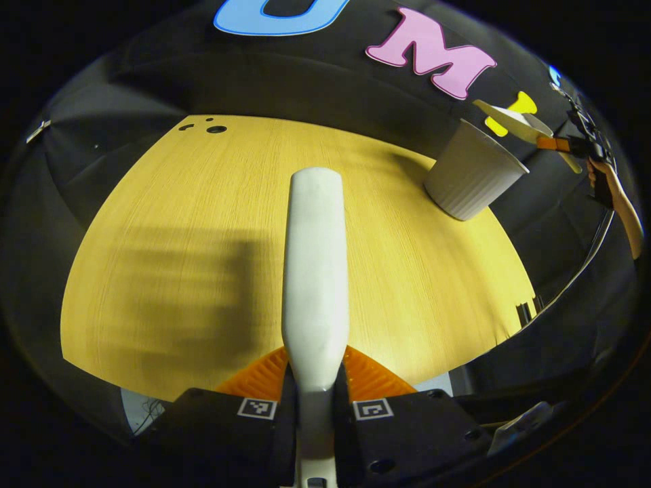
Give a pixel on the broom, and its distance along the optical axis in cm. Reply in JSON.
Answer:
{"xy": [315, 257], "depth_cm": 11.5}

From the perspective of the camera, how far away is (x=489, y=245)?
1.610 feet

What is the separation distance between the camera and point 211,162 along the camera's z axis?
338 mm

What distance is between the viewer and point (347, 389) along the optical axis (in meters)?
0.08

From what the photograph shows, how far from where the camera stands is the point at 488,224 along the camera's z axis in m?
0.57

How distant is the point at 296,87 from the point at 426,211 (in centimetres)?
45.5

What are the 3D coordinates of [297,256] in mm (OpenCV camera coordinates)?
(-15, 8, 116)

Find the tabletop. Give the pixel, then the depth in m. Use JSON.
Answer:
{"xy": [178, 271], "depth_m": 0.213}

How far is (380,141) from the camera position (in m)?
0.61

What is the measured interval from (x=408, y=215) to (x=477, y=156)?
224 mm

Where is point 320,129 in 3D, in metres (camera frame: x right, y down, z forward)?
(-0.010, -0.368, 0.538)

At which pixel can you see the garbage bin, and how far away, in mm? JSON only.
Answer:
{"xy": [472, 177], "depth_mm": 378}

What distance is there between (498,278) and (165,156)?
828mm

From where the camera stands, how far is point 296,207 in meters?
0.13

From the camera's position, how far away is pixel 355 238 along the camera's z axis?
0.34 m

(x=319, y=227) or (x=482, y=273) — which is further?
(x=482, y=273)

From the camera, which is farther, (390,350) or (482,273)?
(482,273)

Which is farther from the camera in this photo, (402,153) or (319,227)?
(402,153)

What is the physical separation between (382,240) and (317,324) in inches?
10.95

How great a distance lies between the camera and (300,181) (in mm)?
138
